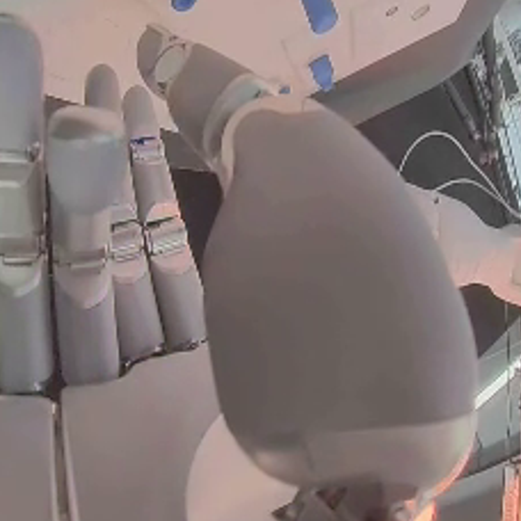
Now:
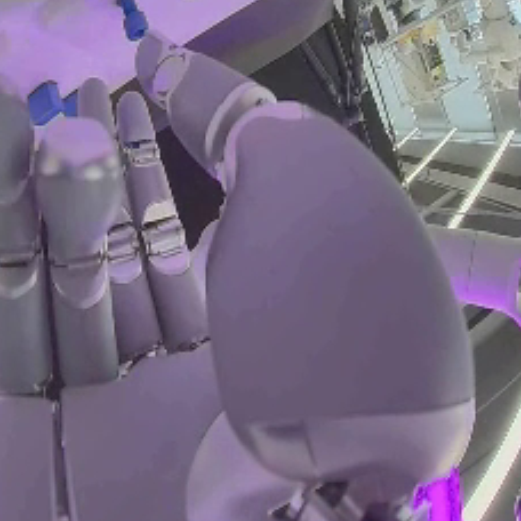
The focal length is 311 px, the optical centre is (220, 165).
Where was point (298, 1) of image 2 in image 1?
[457, 38]
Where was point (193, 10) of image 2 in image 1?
[406, 30]
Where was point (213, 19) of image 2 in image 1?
[410, 40]
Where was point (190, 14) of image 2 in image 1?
[404, 33]
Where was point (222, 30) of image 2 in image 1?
[409, 52]
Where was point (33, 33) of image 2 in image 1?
[343, 18]
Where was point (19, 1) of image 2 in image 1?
out of view
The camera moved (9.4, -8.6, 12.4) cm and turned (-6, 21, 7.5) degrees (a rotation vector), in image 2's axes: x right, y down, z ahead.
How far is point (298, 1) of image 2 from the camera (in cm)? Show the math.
Same point in image 1: (457, 38)
Lens distortion: too large to triangulate
Depth ≈ 36.3 cm
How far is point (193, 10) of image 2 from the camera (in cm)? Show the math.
Same point in image 1: (406, 30)
Lens distortion: too large to triangulate
Depth ≈ 22.3 cm
